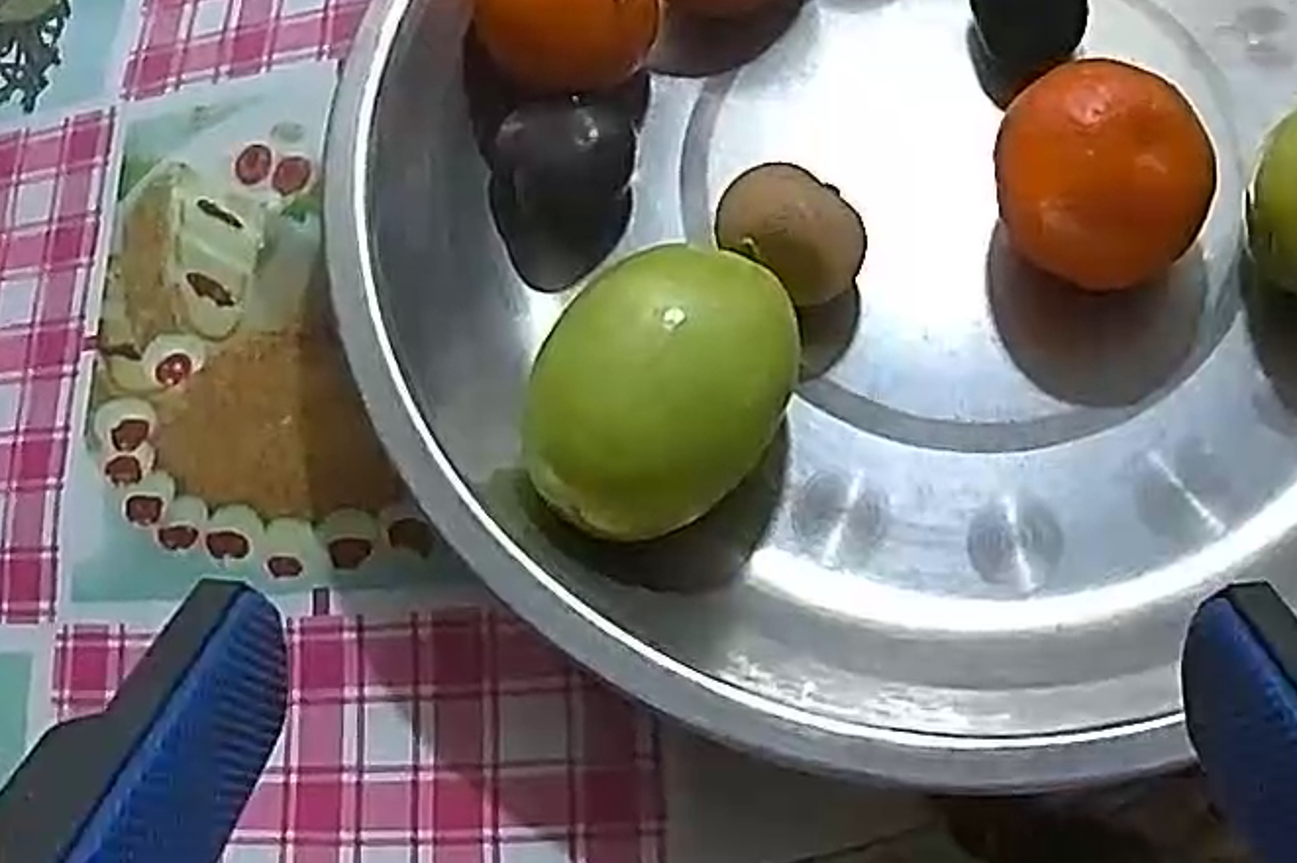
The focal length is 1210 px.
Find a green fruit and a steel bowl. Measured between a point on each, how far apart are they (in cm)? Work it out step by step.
Green fruit: at (660, 383), depth: about 17.9 cm
Steel bowl: at (987, 524), depth: about 19.8 cm
Gap in the image plane: about 6.0 cm
Depth gap = 19.8 - 17.9 = 1.9 cm
Straight-line distance = sqrt(gap in the image plane^2 + depth gap^2) = sqrt(6.0^2 + 1.9^2) = 6.3 cm
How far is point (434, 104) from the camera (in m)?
0.226
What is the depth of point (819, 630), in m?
0.187
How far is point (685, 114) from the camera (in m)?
0.242
